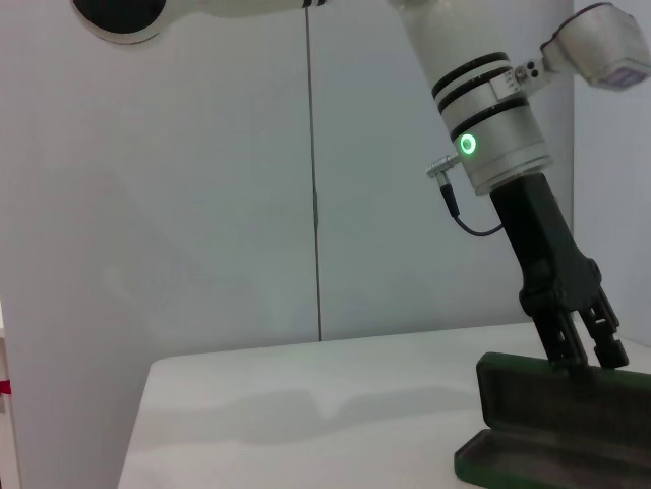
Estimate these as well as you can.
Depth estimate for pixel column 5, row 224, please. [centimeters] 76.6
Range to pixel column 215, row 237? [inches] 32.6
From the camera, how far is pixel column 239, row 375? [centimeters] 72.8
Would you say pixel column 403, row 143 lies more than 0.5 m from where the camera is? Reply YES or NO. YES.
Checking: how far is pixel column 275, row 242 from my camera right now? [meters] 0.846
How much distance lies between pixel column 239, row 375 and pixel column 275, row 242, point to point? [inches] 7.8
